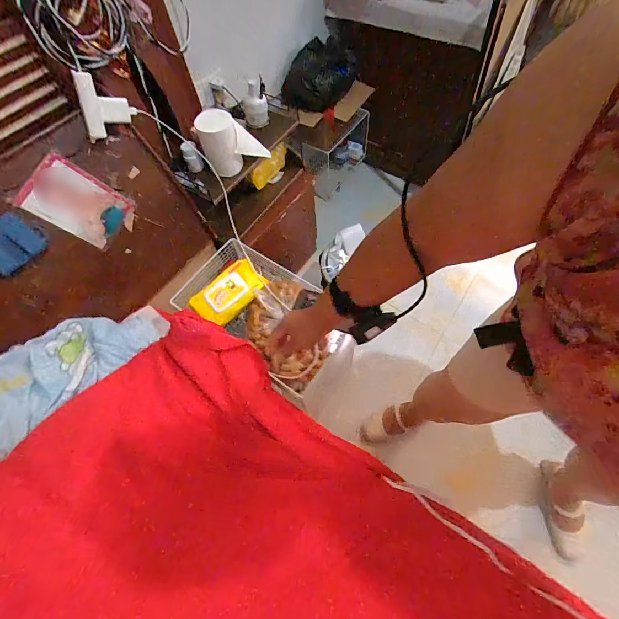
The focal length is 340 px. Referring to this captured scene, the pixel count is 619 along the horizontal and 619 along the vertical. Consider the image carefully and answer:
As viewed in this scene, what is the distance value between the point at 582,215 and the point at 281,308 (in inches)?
25.46

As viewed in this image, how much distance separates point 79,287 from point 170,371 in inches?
10.99

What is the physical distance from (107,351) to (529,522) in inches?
47.29

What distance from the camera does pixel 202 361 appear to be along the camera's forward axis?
0.73 m

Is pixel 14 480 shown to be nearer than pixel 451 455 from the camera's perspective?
Yes

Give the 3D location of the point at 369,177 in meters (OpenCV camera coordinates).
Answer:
(0.336, -0.742, 1.831)

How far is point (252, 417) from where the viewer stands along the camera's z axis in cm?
71.6

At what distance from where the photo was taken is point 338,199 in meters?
1.67

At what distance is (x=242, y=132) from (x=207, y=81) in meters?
0.30

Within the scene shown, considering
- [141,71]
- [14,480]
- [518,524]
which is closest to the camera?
[14,480]

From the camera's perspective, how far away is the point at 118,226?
766 mm

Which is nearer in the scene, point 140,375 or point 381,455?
point 140,375

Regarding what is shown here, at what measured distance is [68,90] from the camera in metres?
0.66

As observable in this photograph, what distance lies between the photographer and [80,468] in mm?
648

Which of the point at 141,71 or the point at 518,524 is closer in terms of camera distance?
the point at 141,71

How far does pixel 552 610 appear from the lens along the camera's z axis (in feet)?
1.96

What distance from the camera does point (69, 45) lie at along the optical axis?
1.945 ft

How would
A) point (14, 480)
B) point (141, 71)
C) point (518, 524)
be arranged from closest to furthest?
point (14, 480) → point (141, 71) → point (518, 524)

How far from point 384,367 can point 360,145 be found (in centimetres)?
109.2

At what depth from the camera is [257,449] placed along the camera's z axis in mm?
703

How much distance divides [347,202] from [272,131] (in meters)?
0.75

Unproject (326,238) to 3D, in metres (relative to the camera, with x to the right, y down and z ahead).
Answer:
(0.097, -0.395, 1.827)

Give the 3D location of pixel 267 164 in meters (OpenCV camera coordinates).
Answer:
(-0.133, -0.467, 1.049)
